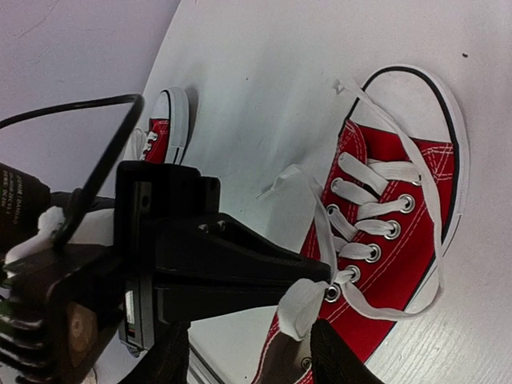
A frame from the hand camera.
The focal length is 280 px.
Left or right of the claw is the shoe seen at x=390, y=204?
right
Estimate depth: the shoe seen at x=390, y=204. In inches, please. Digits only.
5.2
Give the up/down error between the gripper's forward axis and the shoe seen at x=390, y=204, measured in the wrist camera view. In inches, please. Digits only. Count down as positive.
-0.9
